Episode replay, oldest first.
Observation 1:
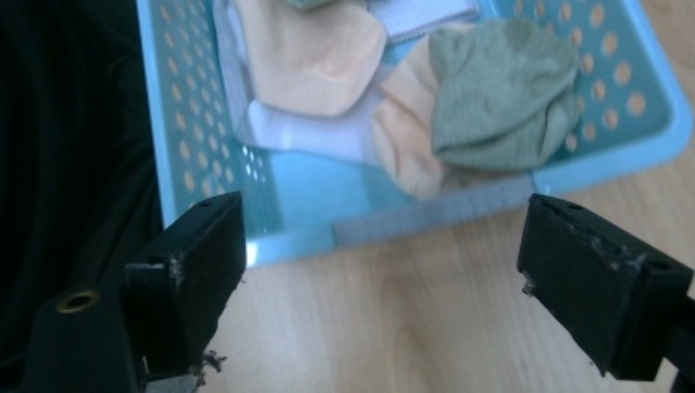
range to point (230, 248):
8.7 centimetres
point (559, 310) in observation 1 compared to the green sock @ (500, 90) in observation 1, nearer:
point (559, 310) in observation 1
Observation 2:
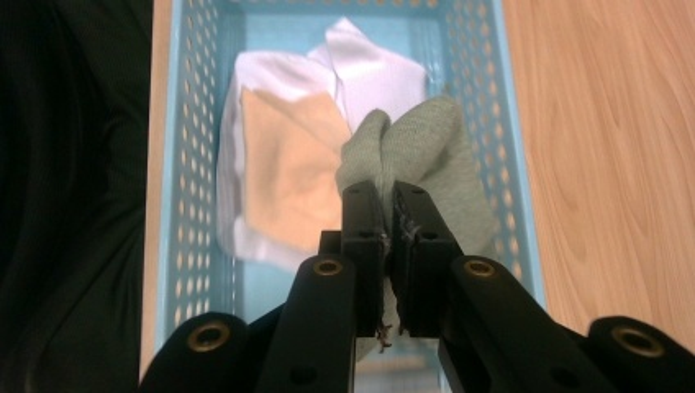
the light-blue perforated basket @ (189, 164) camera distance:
21.9 centimetres
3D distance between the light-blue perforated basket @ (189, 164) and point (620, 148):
35.9 centimetres
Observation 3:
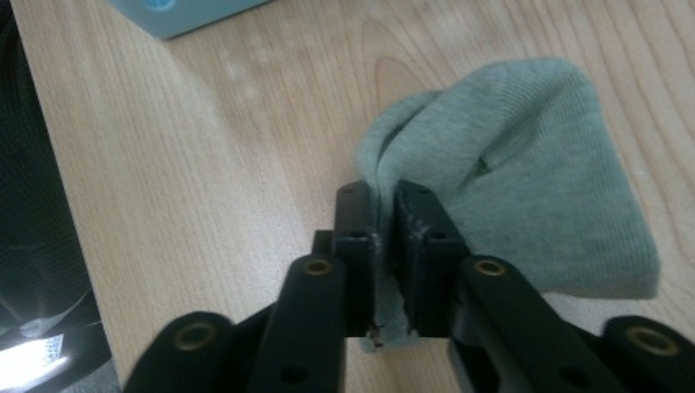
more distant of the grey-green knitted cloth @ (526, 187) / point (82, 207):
point (82, 207)
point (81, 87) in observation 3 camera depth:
13.3 centimetres
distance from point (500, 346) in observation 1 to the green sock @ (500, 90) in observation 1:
14.1 centimetres
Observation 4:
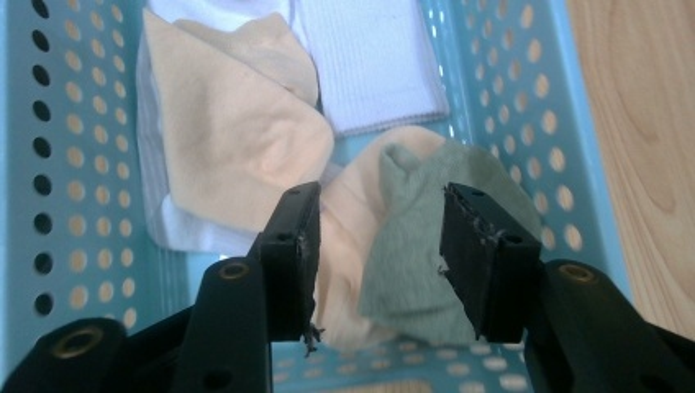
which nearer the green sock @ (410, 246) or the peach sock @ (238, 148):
the green sock
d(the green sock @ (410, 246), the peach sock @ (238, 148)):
10.2 centimetres
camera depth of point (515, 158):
16.6 centimetres
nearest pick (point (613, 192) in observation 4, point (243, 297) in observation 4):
point (243, 297) in observation 4
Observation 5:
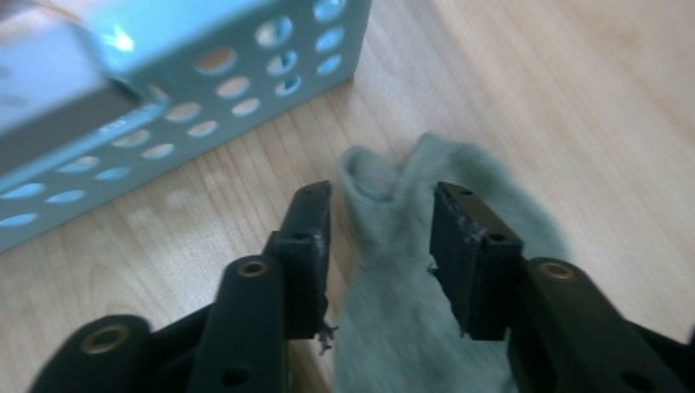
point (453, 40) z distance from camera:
14.3 centimetres
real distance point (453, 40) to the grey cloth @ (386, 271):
9.8 centimetres
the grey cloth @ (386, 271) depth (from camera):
10.6 centimetres
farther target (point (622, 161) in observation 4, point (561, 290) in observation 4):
point (622, 161) in observation 4
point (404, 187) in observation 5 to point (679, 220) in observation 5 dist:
11.3 centimetres
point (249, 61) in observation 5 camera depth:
8.8 centimetres
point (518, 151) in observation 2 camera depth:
21.5 centimetres
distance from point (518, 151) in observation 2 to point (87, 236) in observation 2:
33.4 centimetres
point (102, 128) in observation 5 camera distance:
6.1 centimetres
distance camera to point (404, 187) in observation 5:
11.1 centimetres
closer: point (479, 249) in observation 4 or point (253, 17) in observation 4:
point (479, 249) in observation 4
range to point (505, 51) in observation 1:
19.2 centimetres
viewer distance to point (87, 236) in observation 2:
29.3 centimetres
